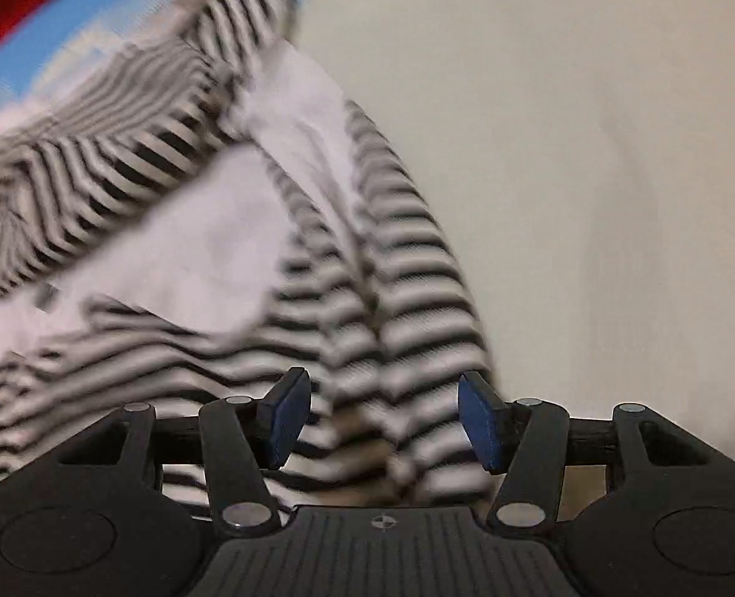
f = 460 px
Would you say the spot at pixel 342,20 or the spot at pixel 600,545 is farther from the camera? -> spot at pixel 342,20
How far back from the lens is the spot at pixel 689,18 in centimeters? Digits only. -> 25.5
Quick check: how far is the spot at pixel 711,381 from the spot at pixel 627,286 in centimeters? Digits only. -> 6.4
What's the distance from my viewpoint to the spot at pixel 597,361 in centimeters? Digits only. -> 19.2
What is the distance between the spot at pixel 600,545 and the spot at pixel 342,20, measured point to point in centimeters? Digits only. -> 38.9
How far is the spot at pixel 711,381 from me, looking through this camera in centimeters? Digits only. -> 17.2
